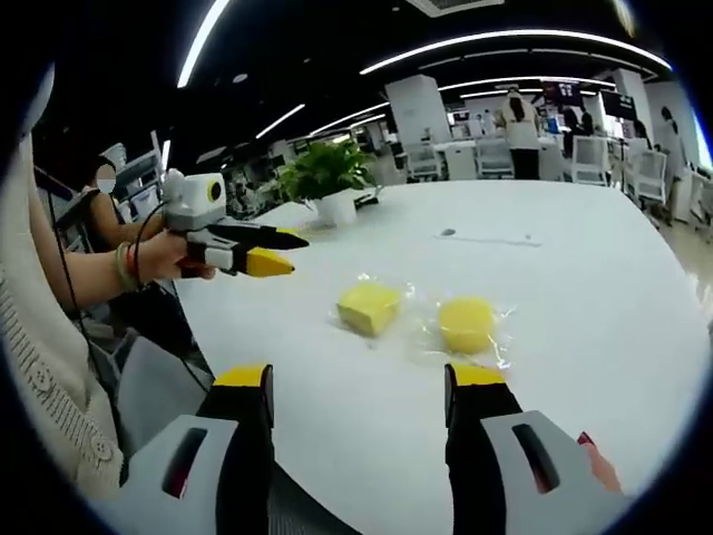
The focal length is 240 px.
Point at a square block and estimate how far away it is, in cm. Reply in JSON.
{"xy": [369, 307], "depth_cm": 35.4}
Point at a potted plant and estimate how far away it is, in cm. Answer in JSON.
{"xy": [326, 178], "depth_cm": 74.7}
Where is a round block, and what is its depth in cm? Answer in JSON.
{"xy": [467, 323], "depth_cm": 26.5}
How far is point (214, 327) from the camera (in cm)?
50.5
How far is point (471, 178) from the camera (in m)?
2.743
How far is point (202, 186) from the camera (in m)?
0.217
